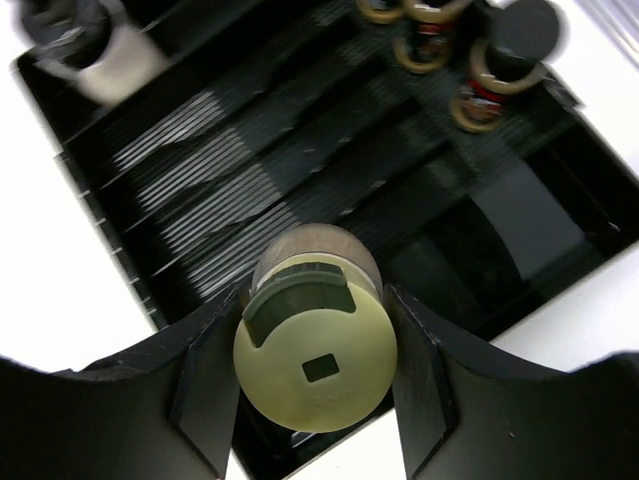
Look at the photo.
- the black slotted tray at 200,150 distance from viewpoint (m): 0.335
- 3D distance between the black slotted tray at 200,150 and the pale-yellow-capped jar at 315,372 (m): 0.272
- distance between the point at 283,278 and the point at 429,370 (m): 0.047
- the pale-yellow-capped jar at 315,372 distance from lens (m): 0.107
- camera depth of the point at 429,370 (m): 0.084
